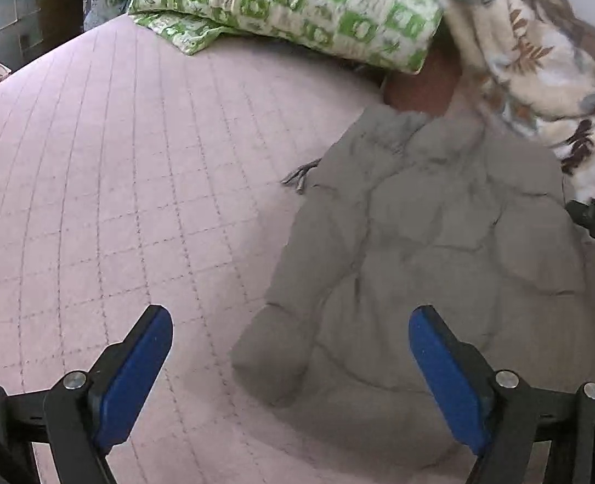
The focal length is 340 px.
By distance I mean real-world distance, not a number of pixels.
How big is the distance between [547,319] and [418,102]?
41.0 centimetres

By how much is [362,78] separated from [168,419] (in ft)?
1.759

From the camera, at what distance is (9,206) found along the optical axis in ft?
0.728

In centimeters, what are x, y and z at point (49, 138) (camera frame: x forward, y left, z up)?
(28.1, 26.9, 10.7)

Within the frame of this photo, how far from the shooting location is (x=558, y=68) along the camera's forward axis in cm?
37.6

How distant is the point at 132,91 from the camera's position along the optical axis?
0.354 m

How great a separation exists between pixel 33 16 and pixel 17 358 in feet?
2.846

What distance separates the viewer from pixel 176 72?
1.282 feet

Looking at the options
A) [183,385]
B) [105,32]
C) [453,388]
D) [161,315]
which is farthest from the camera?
[105,32]

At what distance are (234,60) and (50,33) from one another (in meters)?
0.648

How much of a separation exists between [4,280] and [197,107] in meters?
0.280

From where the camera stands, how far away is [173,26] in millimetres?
427

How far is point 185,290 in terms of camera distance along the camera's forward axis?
23.4 cm

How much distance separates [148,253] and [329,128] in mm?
264

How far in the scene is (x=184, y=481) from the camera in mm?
157

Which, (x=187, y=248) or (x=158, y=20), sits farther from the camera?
(x=158, y=20)

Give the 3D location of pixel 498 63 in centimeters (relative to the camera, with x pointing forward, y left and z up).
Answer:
(36.0, -28.3, 24.1)

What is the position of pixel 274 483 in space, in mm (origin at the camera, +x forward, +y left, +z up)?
(170, 13, -150)

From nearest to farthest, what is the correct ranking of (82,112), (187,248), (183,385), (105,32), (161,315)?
1. (161,315)
2. (183,385)
3. (187,248)
4. (82,112)
5. (105,32)

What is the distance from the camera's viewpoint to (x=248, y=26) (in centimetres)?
41.2

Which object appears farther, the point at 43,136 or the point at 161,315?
the point at 43,136

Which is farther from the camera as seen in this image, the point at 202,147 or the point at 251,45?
the point at 251,45

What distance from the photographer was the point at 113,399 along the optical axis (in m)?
0.066
